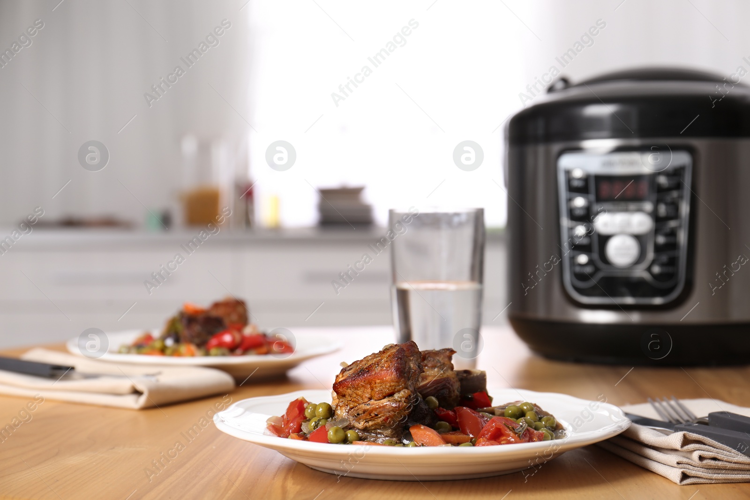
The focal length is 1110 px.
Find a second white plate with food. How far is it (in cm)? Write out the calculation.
Location: (427, 458)
Endpoints: (223, 431), (628, 425)
Size in the image = sqrt((628 - 223)**2 + (431 - 425)**2) = 405 px
Actual size ~ 23.1 cm
Depth = focal length * actual size / size in the image = 1110 * 23.1 / 405 = 63.3 cm
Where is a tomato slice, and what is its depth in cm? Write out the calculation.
Location: (503, 431)
Endpoints: (483, 427), (529, 437)
Size in the image = sqrt((529 - 483)**2 + (437 - 427)**2) = 47 px
Actual size ~ 2.8 cm
Depth = focal length * actual size / size in the image = 1110 * 2.8 / 47 = 66.1 cm
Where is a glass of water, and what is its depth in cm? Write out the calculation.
Location: (438, 279)
Endpoints: (432, 211), (457, 368)
Size in the image = sqrt((457 - 432)**2 + (368 - 211)**2) = 159 px
Actual size ~ 13.5 cm
Depth = focal length * actual size / size in the image = 1110 * 13.5 / 159 = 94.2 cm
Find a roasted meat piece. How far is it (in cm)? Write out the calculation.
Location: (379, 391)
Endpoints: (352, 424), (416, 344)
Size in the image = sqrt((416 - 352)**2 + (424 - 344)**2) = 102 px
Actual size ~ 6.1 cm
Depth = focal length * actual size / size in the image = 1110 * 6.1 / 102 = 66.4 cm
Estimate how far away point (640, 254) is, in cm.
105.2
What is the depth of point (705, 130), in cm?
105.2
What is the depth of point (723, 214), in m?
1.048
